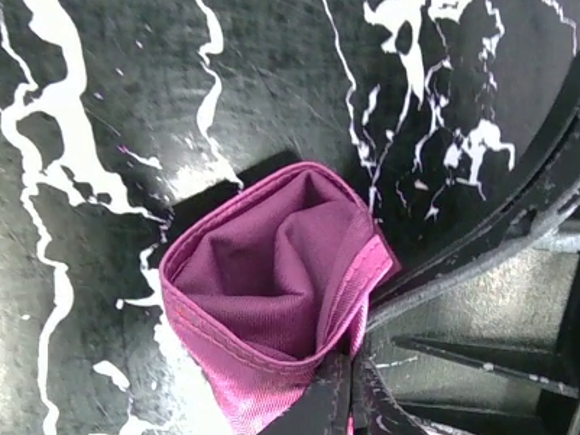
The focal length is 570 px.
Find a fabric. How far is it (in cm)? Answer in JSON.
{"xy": [268, 283], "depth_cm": 16.4}
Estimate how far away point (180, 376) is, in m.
0.174
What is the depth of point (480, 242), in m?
0.137
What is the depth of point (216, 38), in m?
0.151
